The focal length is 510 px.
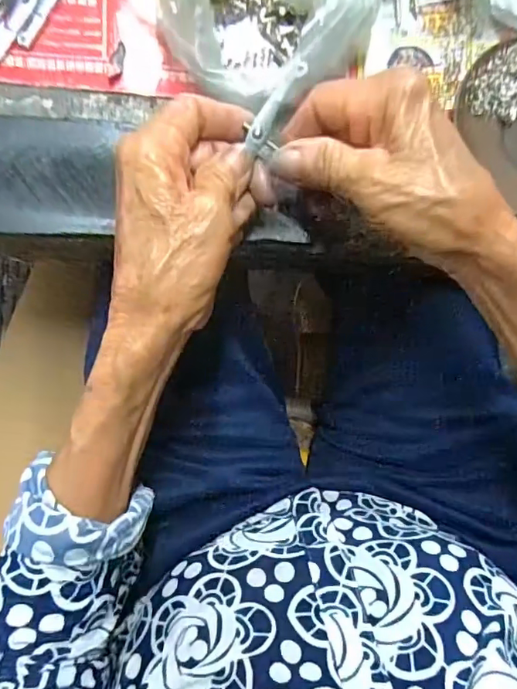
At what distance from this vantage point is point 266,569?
27.3 cm

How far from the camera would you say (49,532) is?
224mm

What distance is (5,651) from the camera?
0.23 meters

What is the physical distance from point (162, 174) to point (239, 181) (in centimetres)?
4.7

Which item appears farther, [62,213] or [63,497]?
[62,213]

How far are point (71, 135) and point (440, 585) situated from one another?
0.31 meters

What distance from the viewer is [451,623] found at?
9.08 inches

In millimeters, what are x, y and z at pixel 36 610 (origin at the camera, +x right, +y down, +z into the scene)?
(-102, 124, 230)

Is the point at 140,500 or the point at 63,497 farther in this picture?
the point at 140,500

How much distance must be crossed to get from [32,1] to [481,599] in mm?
395

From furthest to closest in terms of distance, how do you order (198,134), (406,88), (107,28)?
(107,28)
(198,134)
(406,88)

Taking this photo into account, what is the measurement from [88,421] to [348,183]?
0.502 ft

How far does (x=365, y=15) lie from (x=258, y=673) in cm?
32.7

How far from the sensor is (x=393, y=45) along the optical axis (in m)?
0.32

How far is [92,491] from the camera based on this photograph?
231 mm

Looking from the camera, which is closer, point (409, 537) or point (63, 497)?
point (63, 497)

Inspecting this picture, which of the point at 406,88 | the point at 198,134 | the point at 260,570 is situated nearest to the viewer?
the point at 406,88

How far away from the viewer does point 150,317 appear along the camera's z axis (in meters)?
0.21

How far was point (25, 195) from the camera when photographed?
27.7 cm

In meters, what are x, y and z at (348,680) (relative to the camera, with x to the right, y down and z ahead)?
(0.040, 0.151, 0.212)

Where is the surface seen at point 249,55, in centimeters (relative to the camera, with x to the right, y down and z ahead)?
(-0.4, -16.2, 30.6)

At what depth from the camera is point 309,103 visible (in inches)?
9.65

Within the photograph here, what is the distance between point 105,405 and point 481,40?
307 millimetres
